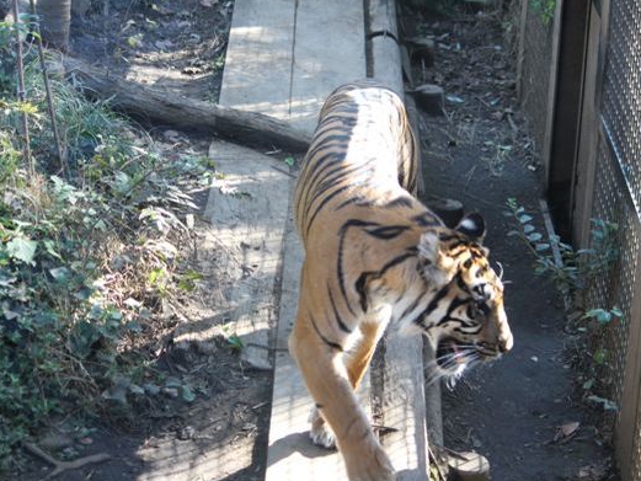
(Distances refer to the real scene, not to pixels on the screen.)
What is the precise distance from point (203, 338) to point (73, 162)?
1.35 m

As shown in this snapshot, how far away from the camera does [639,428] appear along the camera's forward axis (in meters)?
4.59

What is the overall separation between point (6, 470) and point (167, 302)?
3.77ft

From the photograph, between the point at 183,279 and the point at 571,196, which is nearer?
the point at 183,279

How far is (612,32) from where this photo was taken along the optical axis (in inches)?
219

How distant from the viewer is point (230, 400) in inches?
196

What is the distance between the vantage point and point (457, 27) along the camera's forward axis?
9.89 meters

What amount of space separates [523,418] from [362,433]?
1.68 m

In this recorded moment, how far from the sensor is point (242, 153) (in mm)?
6803

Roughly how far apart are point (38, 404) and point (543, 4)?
435 cm

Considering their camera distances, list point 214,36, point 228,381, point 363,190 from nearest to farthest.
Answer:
point 363,190 → point 228,381 → point 214,36

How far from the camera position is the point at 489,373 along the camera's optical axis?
19.0ft

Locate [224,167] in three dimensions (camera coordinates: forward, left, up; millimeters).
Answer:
(6590, 532, 403)

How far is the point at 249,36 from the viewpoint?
27.3 feet

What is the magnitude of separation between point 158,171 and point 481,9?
15.7ft

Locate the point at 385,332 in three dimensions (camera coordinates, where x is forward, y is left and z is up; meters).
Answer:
(5.21, -0.29, -0.41)

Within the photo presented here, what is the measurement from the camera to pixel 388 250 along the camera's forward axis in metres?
4.00

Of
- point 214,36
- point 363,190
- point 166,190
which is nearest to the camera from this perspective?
point 363,190

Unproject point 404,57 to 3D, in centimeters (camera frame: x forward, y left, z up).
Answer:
(875, -62, 135)

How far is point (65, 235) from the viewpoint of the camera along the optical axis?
5272mm

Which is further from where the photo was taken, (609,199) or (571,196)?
(571,196)

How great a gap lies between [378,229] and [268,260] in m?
1.78

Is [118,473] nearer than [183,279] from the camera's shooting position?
Yes
